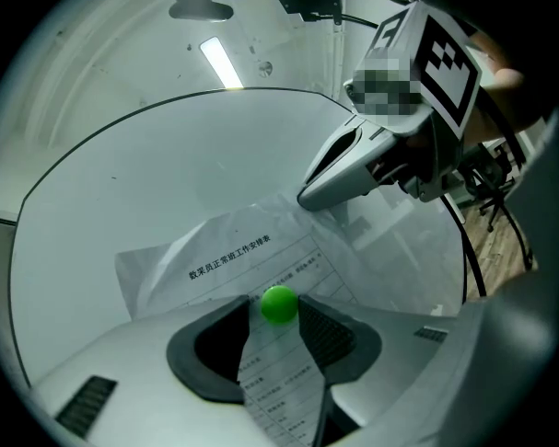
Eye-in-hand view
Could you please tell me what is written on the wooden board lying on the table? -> There's no wooden board with writing in view; the printed Chinese text is on a sheet of white paper.
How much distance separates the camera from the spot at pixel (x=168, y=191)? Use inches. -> Approximately 4.9 in
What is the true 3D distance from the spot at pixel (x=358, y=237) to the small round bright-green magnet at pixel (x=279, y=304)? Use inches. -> Approximately 4.7 in
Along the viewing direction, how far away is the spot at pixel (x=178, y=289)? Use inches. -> Approximately 3.5 in
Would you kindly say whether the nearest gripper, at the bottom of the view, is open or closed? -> Its dark-tipped fingers are partly open, with a gap between them.
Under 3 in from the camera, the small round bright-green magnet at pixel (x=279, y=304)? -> No
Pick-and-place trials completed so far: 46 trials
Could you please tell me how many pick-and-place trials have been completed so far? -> 46 trials
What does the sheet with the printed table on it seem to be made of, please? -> It seems to be made of paper.
